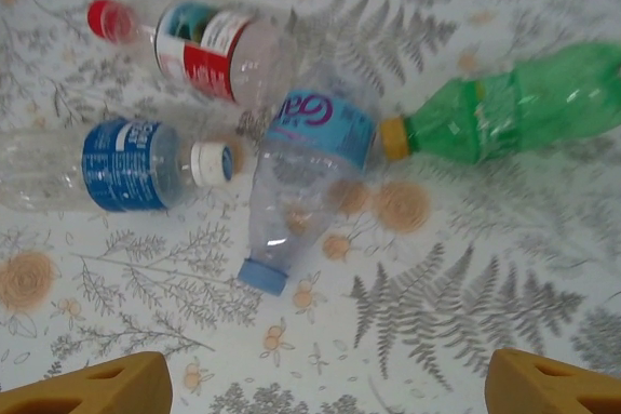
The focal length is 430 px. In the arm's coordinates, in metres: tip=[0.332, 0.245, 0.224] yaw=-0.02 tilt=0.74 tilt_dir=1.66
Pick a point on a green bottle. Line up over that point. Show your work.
Green bottle: pixel (520, 111)
Where the gripper would land: (358, 350)
Gap right in the picture ≈ 0.108 m
Gap up in the picture ≈ 0.143 m
Picture right, in the arm's axes = (cos(yaw), sin(yaw)) = (cos(-0.02), sin(-0.02)) = (1.000, -0.020)
Picture up, in the arm's axes = (-sin(yaw), cos(yaw)) = (0.020, 1.000)
Move = gap right × picture right + gap up × picture up = 0.108 × (1.000, -0.020) + 0.143 × (0.020, 1.000) = (0.111, 0.141) m
Goal = tip + move = (0.332, 0.245) + (0.111, 0.141) = (0.443, 0.386) m
Distance to move = √(0.111² + 0.141²) = 0.179 m
Lined up already (within 0.02 m)? 0.179 ≥ 0.02, so no
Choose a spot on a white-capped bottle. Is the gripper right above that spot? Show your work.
White-capped bottle: pixel (120, 165)
Where the gripper would land: (358, 350)
Gap right in the picture ≈ -0.146 m
Gap up in the picture ≈ 0.115 m
Picture right, in the arm's axes = (cos(yaw), sin(yaw)) = (cos(-0.02), sin(-0.02)) = (1.000, -0.020)
Picture up, in the arm's axes = (-sin(yaw), cos(yaw)) = (0.020, 1.000)
Move = gap right × picture right + gap up × picture up = -0.146 × (1.000, -0.020) + 0.115 × (0.020, 1.000) = (-0.144, 0.118) m
Goal = tip + move = (0.332, 0.245) + (-0.144, 0.118) = (0.188, 0.363) m
Distance to move = √((-0.144)² + 0.118²) = 0.186 m
Lined up (within 0.02 m)? 0.186 ≥ 0.02, so no
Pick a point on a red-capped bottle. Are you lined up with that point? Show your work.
Red-capped bottle: pixel (212, 47)
Where the gripper would land: (358, 350)
Gap right in the picture ≈ -0.089 m
Gap up in the picture ≈ 0.195 m
Picture right, in the arm's axes = (cos(yaw), sin(yaw)) = (cos(-0.02), sin(-0.02)) = (1.000, -0.020)
Picture up, in the arm's axes = (-sin(yaw), cos(yaw)) = (0.020, 1.000)
Move = gap right × picture right + gap up × picture up = -0.089 × (1.000, -0.020) + 0.195 × (0.020, 1.000) = (-0.085, 0.197) m
Goal = tip + move = (0.332, 0.245) + (-0.085, 0.197) = (0.247, 0.442) m
Distance to move = √((-0.085)² + 0.197²) = 0.215 m
Lined up (within 0.02 m)? 0.215 ≥ 0.02, so no
